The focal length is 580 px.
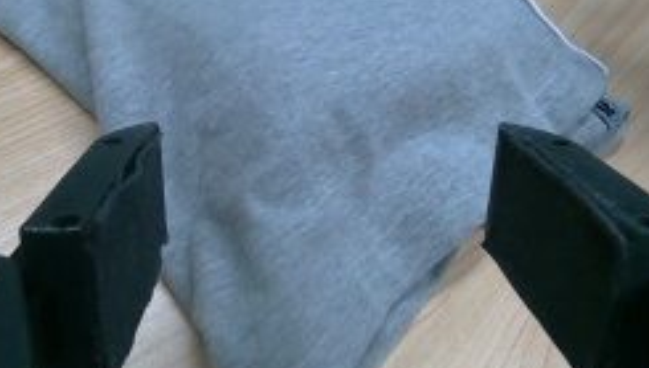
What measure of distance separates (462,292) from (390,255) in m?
0.032

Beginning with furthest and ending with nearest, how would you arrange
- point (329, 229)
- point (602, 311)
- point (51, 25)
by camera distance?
point (51, 25)
point (329, 229)
point (602, 311)

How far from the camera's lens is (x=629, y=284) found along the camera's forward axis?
0.072m

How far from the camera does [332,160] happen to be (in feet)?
0.601

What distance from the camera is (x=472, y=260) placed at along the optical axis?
0.216 m

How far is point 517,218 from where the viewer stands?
0.094 m

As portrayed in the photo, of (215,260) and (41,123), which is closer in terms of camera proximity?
(215,260)

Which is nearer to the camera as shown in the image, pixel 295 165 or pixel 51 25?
pixel 295 165

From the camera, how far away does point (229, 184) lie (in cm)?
17.3

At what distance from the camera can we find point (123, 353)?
79mm

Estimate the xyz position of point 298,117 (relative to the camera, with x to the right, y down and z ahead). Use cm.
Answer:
(-0.8, -2.0, 17.5)

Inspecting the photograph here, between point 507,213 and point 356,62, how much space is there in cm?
10.7

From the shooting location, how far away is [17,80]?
0.665ft

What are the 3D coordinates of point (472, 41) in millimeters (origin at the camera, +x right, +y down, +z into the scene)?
(55, -54, 218)

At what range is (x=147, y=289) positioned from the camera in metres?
0.089

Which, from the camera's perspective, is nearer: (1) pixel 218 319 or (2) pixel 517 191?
(2) pixel 517 191

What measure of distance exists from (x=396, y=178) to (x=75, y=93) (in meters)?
0.119

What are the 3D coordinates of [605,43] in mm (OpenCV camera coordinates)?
(152, -77, 323)

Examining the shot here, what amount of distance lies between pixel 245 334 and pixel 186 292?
1.11 inches

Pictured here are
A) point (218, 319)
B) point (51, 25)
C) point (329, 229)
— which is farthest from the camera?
point (51, 25)

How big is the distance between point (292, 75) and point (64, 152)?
84mm

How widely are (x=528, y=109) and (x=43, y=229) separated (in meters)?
0.204

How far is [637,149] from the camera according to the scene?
27.7cm
